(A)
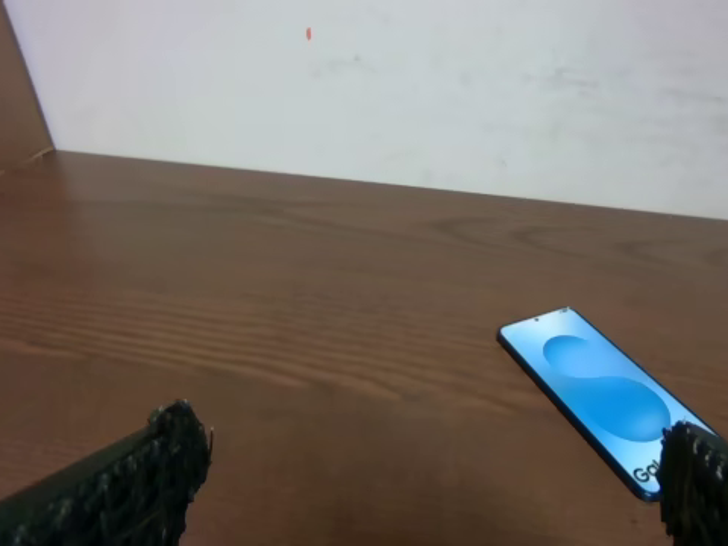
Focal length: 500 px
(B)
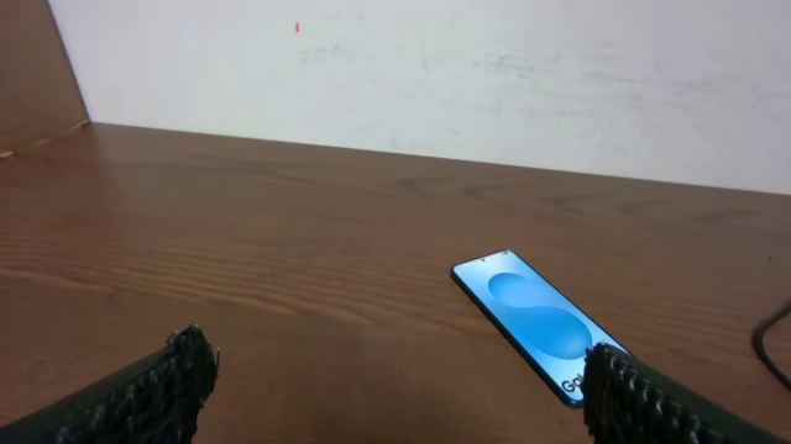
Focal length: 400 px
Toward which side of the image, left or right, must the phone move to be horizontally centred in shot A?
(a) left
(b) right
a
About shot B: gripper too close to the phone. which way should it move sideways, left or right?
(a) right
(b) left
b
